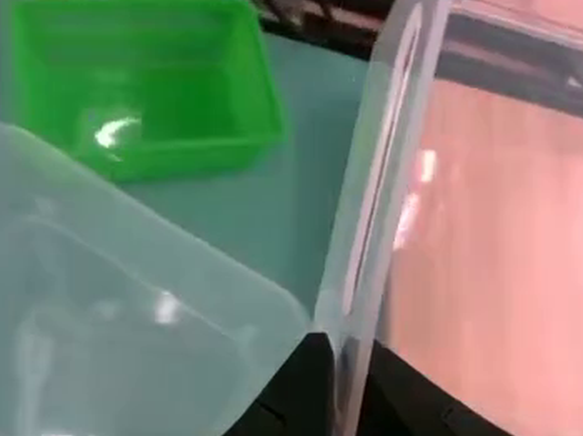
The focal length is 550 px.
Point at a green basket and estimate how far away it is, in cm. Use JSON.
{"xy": [144, 89], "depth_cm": 37.1}
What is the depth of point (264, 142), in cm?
33.1
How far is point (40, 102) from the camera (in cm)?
33.4
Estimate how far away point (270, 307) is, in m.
0.347
